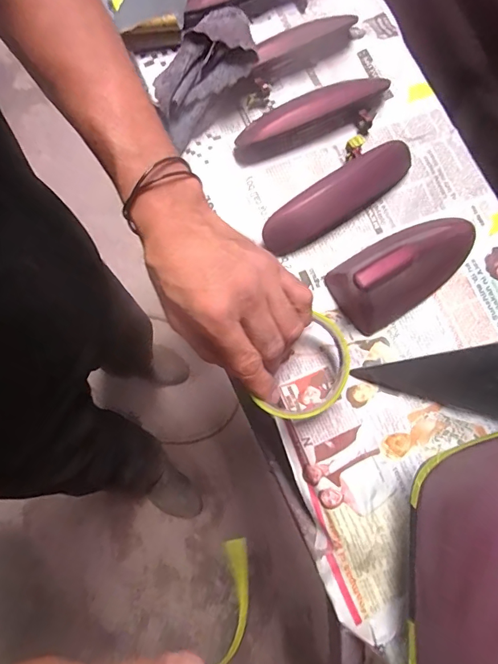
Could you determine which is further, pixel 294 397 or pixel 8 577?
pixel 8 577

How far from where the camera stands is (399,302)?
1.159 feet

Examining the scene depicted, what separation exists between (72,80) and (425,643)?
0.438m

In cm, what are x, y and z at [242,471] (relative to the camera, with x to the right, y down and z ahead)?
(-1.9, 39.7, 120.9)

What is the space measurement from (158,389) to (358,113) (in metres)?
0.995

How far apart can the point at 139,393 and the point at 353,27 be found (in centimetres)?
104.0

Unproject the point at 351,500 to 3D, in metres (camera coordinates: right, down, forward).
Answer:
(0.082, 0.135, 0.341)

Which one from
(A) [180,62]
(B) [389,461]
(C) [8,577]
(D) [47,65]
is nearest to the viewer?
(D) [47,65]

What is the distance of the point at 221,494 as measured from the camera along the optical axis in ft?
3.962

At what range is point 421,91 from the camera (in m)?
0.428

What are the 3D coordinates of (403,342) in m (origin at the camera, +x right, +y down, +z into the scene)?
(0.135, 0.009, 0.370)

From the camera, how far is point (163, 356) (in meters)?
1.262

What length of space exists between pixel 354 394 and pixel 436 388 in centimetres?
6.5

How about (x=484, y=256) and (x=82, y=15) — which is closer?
(x=82, y=15)

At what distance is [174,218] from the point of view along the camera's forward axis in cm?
30.3

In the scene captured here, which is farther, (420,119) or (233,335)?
(420,119)

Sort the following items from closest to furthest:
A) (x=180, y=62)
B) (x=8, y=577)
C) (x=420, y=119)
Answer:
(x=180, y=62) → (x=420, y=119) → (x=8, y=577)

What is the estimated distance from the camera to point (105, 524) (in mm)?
1207

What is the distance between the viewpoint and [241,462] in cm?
121.2

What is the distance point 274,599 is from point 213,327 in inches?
45.85

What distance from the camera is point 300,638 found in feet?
3.666

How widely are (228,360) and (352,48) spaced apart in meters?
0.364

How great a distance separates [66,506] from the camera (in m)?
1.225
